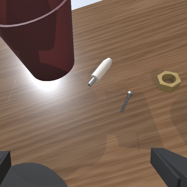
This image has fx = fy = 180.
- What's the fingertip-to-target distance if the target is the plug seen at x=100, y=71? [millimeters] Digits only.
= 114
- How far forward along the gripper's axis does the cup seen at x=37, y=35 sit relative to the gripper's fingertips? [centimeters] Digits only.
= 6.5
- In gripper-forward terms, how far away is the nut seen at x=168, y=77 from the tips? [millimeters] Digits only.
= 83
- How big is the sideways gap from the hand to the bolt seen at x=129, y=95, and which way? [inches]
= right by 2.1
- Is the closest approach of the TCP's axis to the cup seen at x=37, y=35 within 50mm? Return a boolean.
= False
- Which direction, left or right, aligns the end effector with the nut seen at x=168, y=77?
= right
